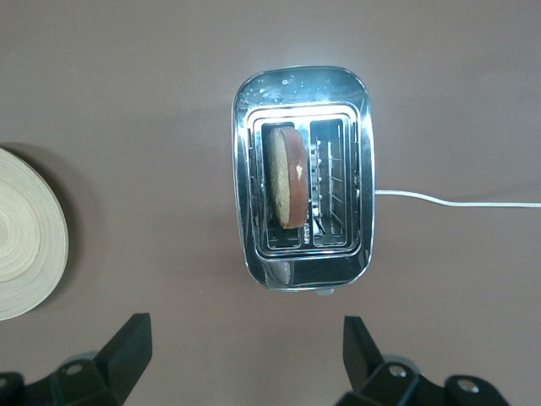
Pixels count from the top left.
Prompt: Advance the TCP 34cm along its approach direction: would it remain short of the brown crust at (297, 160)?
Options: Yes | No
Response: No

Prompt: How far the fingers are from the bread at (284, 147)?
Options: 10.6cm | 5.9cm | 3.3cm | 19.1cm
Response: 19.1cm

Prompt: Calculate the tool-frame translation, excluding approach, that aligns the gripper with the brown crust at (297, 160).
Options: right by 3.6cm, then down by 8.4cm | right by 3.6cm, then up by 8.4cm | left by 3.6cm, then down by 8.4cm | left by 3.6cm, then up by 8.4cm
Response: right by 3.6cm, then up by 8.4cm

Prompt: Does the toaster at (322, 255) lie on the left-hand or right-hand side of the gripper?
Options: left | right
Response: right

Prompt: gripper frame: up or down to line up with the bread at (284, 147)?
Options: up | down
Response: up

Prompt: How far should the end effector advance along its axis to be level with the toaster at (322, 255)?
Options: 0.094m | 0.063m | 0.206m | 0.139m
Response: 0.206m

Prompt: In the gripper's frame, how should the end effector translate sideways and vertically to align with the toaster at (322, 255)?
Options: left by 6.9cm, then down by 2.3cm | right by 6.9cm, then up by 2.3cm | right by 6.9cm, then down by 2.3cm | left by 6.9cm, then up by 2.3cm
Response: right by 6.9cm, then down by 2.3cm

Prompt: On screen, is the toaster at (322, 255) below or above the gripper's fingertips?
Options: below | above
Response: above

